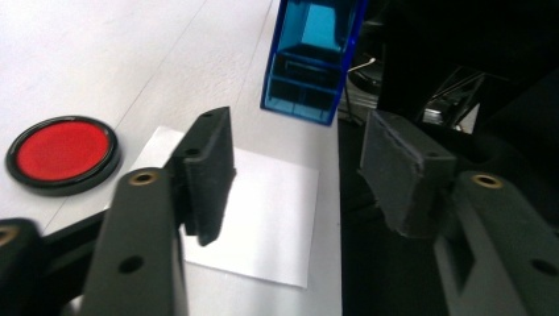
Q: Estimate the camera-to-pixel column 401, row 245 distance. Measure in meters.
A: The camera is 0.220 metres from pixel column 401, row 245.
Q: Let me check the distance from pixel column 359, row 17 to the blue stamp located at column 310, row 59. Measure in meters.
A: It's about 0.023 metres.
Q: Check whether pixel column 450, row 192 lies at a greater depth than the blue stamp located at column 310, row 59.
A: No
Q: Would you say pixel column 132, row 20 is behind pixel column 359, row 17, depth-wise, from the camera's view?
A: Yes
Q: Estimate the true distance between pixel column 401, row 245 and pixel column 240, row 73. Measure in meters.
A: Close to 0.241 metres.
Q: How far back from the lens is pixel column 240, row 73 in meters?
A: It's roughly 0.327 metres from the lens.
